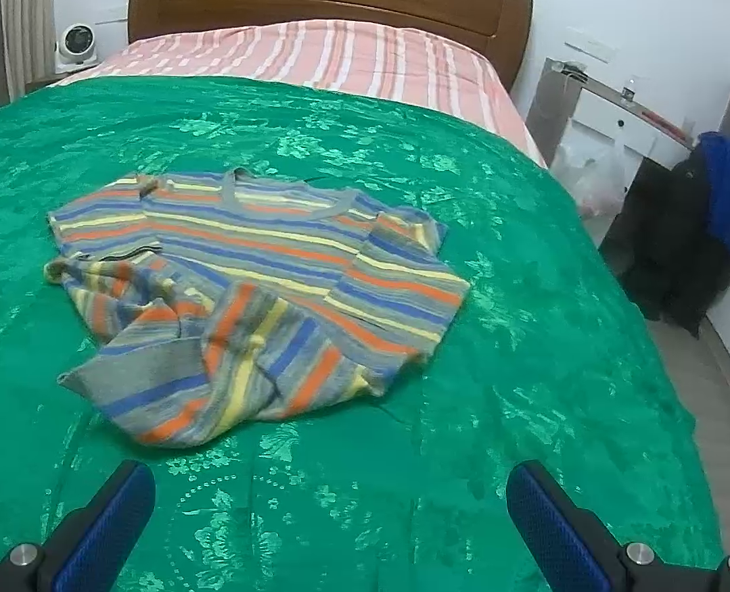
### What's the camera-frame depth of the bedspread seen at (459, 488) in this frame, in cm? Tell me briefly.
25.1 cm.

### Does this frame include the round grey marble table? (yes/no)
no

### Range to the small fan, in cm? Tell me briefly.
Somewhere near 143.6 cm.

